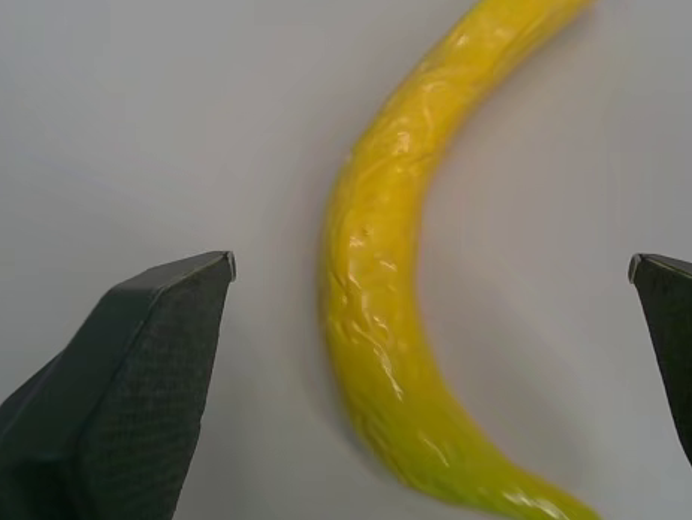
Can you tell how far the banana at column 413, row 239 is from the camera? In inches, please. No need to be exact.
5 in

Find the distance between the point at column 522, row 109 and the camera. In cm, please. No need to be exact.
15 cm

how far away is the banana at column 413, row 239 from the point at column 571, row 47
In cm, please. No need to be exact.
8 cm

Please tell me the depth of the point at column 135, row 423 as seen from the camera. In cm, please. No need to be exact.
7 cm

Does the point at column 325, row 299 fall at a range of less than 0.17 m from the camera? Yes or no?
Yes

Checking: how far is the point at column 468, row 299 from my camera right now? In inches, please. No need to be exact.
5 in

